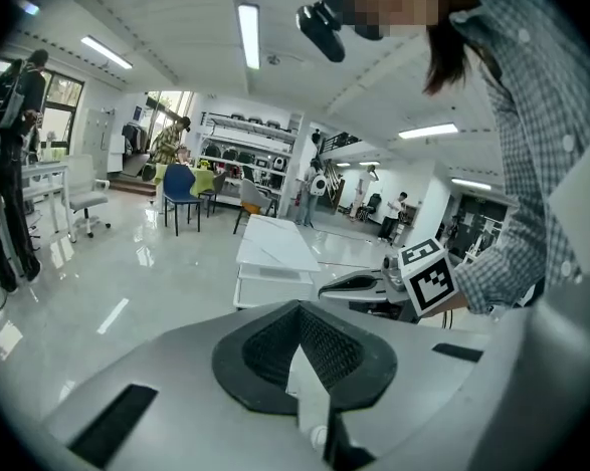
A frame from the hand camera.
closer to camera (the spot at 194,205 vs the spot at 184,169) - The spot at 184,169
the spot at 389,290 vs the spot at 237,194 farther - The spot at 237,194
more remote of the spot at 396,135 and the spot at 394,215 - The spot at 394,215
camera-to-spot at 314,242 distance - 2.62 m
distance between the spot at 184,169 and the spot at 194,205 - 1.24 m
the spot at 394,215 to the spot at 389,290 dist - 4.89 m
